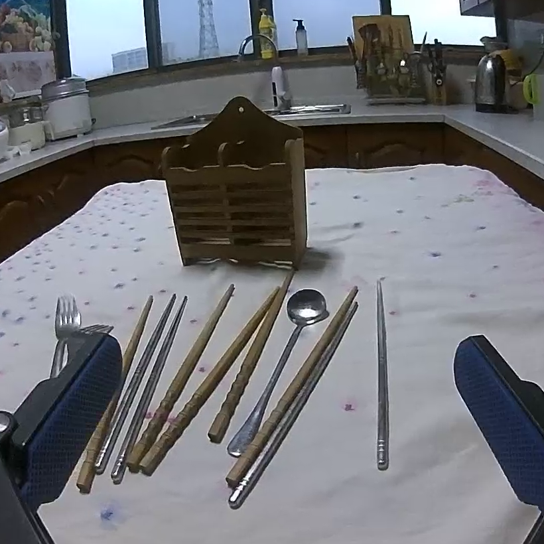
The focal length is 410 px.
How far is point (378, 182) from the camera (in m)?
0.712
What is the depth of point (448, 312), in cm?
33.2
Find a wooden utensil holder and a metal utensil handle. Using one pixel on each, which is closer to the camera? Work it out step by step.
Wooden utensil holder: at (234, 178), depth ≈ 42.7 cm
Metal utensil handle: at (245, 487), depth ≈ 18.9 cm
Depths: 18.9 < 42.7
Closer to the camera: metal utensil handle
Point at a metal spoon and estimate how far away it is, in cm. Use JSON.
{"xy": [308, 307], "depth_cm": 34.8}
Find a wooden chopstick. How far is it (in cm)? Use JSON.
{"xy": [278, 412], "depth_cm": 24.6}
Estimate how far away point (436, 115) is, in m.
1.393
